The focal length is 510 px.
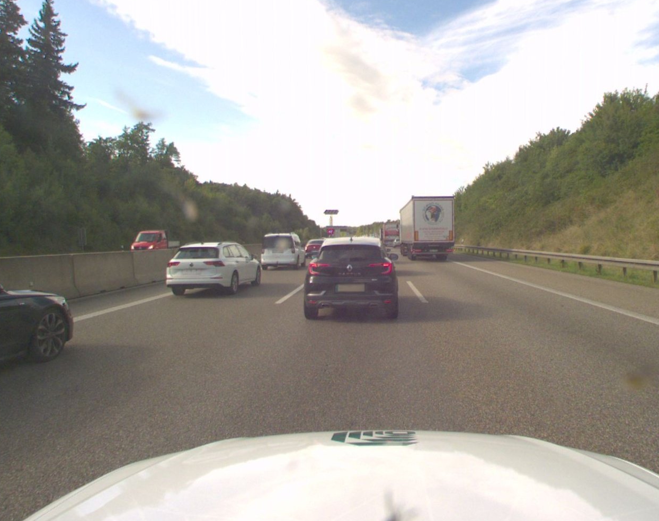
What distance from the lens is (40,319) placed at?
271 inches

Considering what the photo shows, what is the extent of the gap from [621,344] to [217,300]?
9.38 m

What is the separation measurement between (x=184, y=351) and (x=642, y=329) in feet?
23.0

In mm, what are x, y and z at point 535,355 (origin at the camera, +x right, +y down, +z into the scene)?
(2689, 1207, 6527)

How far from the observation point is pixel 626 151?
41677 millimetres

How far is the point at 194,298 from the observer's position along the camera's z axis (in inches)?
542

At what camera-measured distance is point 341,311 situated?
9588 mm

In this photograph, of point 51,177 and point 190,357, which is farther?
point 51,177

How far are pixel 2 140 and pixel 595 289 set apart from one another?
181 feet

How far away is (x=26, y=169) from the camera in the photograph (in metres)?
56.5

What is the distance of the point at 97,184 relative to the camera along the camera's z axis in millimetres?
72422

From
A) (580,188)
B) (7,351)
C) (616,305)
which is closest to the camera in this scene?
(7,351)

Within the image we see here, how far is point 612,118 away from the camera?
4376cm

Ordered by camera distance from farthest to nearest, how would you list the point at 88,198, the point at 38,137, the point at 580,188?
the point at 38,137, the point at 88,198, the point at 580,188

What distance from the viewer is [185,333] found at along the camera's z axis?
28.5ft

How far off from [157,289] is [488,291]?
10.2 m

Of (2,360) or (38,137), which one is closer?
(2,360)

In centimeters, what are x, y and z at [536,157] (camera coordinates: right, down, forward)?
(2670, -1302, 6329)

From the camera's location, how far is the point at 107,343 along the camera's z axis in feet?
26.3

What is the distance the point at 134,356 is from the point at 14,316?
1.48 meters

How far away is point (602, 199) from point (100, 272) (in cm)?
3223

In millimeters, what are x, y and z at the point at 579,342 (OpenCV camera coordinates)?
(3587, 1147, 7118)

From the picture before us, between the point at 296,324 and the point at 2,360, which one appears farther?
the point at 296,324
